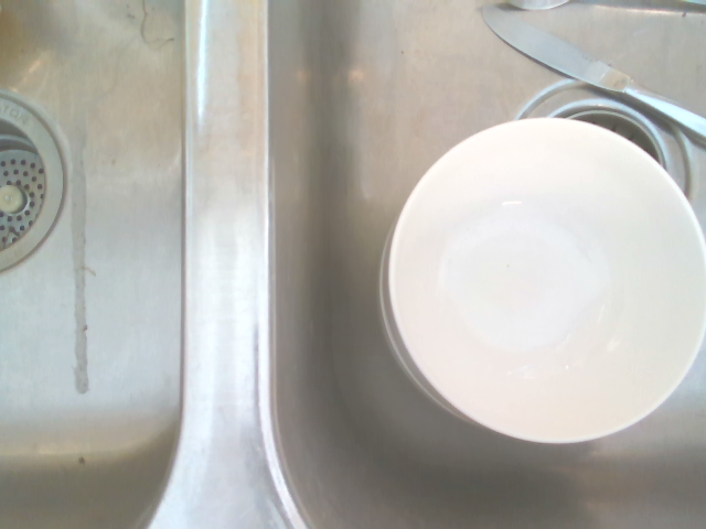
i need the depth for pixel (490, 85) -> 420 mm.
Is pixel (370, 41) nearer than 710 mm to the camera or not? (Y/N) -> Y.
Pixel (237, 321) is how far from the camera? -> 221 mm.
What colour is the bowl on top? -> White
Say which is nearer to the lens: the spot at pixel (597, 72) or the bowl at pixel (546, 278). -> The bowl.
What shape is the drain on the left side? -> The drain on the left is round.
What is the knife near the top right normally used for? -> Cutting or spreading food
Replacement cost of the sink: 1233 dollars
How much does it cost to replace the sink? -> 1233 dollars
